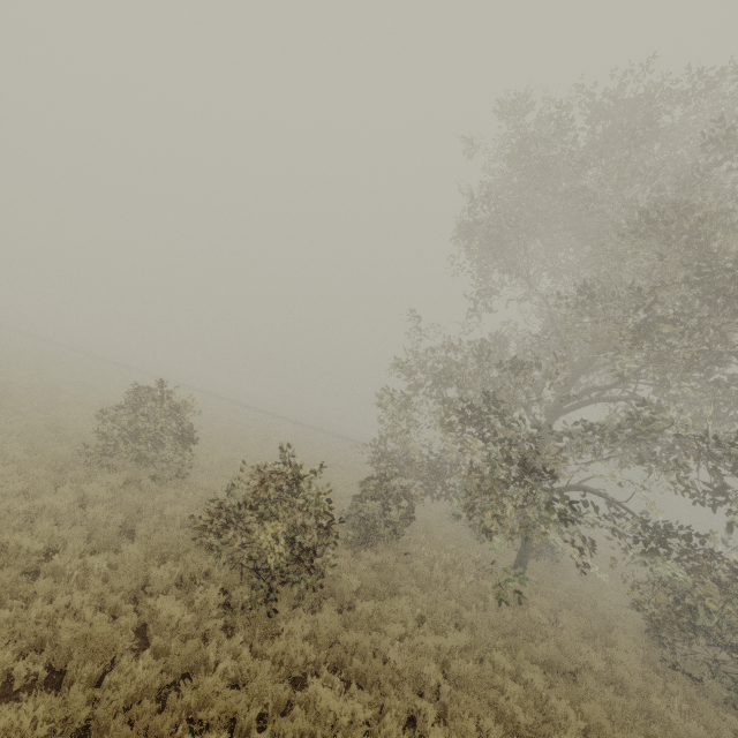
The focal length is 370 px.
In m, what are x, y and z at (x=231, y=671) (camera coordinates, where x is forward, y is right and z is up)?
(5.66, -2.11, -4.64)

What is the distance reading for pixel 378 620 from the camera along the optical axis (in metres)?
8.26

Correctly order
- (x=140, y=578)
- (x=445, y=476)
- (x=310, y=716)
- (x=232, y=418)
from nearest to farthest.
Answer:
(x=310, y=716) → (x=140, y=578) → (x=445, y=476) → (x=232, y=418)

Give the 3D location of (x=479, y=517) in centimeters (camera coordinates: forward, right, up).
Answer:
(1166, 348, -468)

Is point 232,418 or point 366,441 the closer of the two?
point 232,418

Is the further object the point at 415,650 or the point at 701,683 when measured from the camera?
the point at 701,683

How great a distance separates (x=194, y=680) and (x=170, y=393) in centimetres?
865

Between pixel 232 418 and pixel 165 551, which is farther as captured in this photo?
pixel 232 418

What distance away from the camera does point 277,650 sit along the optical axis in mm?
6145

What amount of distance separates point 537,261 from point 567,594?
512 inches

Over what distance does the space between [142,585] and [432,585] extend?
7996 millimetres

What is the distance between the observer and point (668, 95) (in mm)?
10914

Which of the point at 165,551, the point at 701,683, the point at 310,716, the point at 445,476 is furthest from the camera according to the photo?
the point at 445,476

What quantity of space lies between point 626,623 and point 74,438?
19.9 m

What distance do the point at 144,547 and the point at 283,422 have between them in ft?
92.7

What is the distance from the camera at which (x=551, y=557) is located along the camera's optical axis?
58.3 ft

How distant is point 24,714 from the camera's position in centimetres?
388

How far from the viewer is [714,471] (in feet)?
31.1

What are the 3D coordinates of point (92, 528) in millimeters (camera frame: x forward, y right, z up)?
(8414, -6297, -3642)

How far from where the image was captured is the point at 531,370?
11188 millimetres

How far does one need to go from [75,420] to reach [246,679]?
14.1 meters

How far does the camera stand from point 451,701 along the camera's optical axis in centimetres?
670
